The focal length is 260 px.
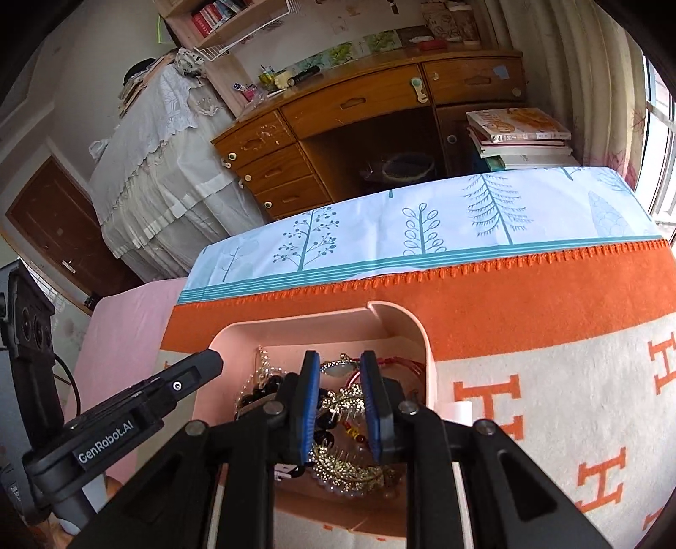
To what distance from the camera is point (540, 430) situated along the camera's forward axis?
10.4 centimetres

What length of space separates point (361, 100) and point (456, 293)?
0.767 m

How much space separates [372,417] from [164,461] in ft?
0.214

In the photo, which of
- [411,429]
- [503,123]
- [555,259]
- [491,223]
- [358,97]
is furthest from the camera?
[358,97]

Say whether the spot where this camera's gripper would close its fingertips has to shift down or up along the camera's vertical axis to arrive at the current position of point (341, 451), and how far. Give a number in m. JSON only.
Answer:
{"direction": "down", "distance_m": 0.063}

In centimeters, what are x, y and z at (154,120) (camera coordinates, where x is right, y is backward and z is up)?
(-86.6, -77.5, 80.0)

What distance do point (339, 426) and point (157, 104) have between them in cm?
138.5

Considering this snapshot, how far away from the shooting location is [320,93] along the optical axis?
0.649 metres

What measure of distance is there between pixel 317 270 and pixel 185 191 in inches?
42.01

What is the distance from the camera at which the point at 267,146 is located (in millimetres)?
846

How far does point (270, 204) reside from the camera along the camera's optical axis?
112.0 centimetres

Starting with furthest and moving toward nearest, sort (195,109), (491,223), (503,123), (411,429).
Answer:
(195,109) > (503,123) > (491,223) > (411,429)

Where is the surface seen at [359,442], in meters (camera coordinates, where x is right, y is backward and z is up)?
(0.013, -0.139, -0.093)

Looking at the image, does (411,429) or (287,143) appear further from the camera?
(287,143)

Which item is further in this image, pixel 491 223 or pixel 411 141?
pixel 411 141

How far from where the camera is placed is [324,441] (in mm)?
139

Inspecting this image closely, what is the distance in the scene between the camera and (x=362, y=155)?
3.795ft

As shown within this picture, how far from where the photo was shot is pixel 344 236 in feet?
0.876

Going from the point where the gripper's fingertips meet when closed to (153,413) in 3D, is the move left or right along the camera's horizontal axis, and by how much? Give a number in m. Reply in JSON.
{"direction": "left", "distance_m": 0.078}

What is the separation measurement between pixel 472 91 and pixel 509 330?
0.792 m

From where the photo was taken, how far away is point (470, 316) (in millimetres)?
167

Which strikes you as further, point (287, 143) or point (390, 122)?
point (390, 122)

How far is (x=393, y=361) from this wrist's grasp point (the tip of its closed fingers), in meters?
0.053

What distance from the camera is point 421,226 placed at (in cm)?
23.2

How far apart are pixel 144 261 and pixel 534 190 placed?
2159 mm

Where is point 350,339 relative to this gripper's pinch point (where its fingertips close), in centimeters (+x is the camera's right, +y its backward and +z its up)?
(0.7, -6.0, 0.0)

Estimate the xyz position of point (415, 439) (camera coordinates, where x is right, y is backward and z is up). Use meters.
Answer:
(0.021, -0.061, -0.042)
